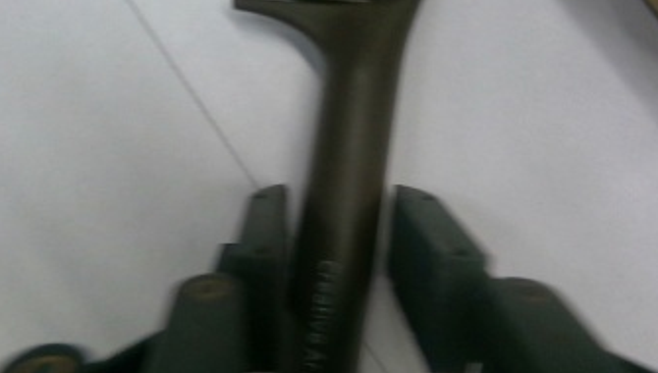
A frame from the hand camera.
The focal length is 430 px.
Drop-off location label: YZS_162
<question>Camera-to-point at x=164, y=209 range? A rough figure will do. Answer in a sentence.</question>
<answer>The distance from the camera to the point at x=164, y=209 is 110 millimetres.</answer>
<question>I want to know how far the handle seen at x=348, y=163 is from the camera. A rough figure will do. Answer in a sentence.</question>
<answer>The handle seen at x=348, y=163 is at a depth of 91 millimetres.</answer>
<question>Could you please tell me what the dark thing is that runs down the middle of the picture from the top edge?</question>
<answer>A dark handle with pale lettering</answer>
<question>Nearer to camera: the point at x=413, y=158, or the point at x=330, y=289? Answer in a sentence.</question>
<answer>Depth-wise, of the point at x=413, y=158 and the point at x=330, y=289, the nearer is the point at x=330, y=289.</answer>
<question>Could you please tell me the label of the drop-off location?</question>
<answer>The drop-off location label is YZS_162.</answer>
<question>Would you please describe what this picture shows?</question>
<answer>A blurry close-up shows a dark, handle-shaped object with pale lettering between two dark gripper fingers, over a whitish surface with a thin diagonal line.</answer>
